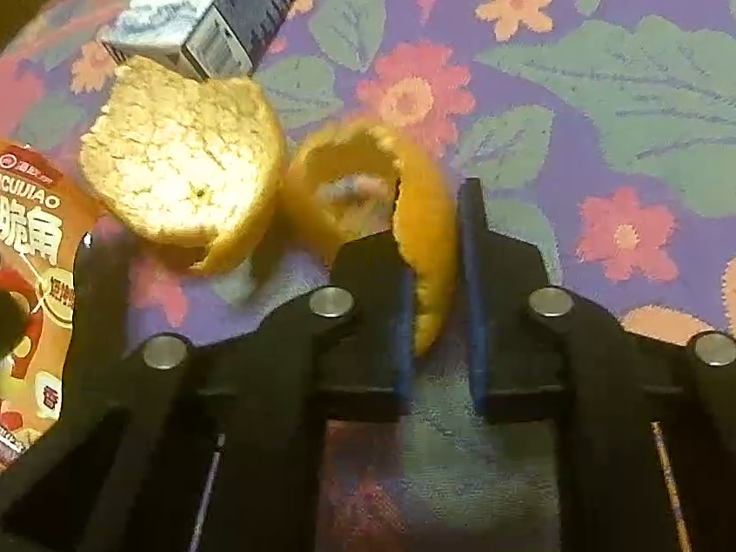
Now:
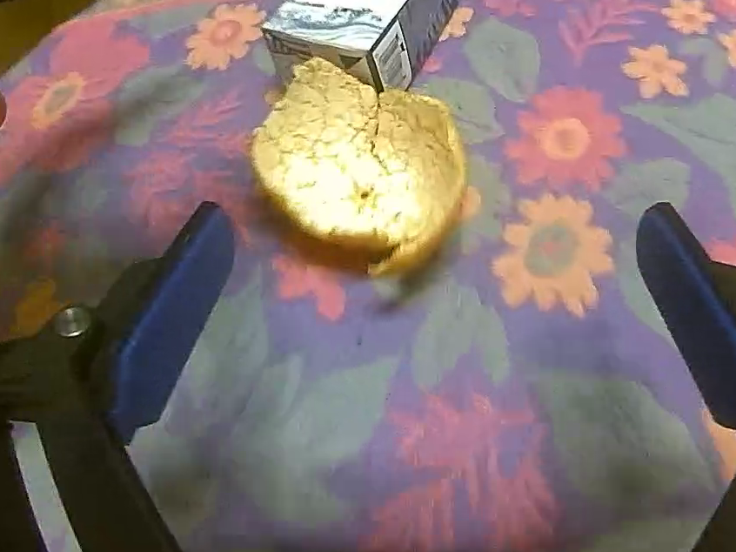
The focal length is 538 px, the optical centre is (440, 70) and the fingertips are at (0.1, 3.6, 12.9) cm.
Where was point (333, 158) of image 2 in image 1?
[167, 160]
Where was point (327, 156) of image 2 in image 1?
[161, 159]
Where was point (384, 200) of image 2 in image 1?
[221, 196]
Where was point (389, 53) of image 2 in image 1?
[209, 42]
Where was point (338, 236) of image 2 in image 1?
[169, 237]
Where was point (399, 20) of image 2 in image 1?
[217, 7]
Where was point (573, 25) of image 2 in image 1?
out of view
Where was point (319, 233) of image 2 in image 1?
[152, 236]
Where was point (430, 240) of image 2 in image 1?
[248, 231]
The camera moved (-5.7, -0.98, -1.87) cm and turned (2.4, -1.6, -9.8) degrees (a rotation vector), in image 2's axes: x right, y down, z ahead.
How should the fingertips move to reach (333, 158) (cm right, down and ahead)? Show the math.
Match in image 1: (167, 160)
Lens distortion: too large to triangulate
Estimated depth ≈ 17.1 cm
Right of the camera = (x − centre x) × depth ÷ focal length = (333 − 440) × 17.1 ÷ 538 = -3.4 cm
Down from the camera = (y − centre y) × depth ÷ focal length = (158 − 70) × 17.1 ÷ 538 = 2.8 cm
From the fingertips = (right, down, depth) − fingertips = (-3.4, 2.8, 17.1) − (0.1, 3.6, 12.9) = (-3.5, -0.8, 4.2) cm
Between the fingers? no
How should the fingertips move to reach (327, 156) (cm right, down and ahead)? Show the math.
Match in image 1: (161, 159)
Lens distortion: too large to triangulate
Estimated depth ≈ 17.2 cm
Right of the camera = (x − centre x) × depth ÷ focal length = (327 − 440) × 17.2 ÷ 538 = -3.6 cm
Down from the camera = (y − centre y) × depth ÷ focal length = (156 − 70) × 17.2 ÷ 538 = 2.7 cm
From the fingertips = (right, down, depth) − fingertips = (-3.6, 2.7, 17.2) − (0.1, 3.6, 12.9) = (-3.7, -0.9, 4.3) cm
Between the fingers? no
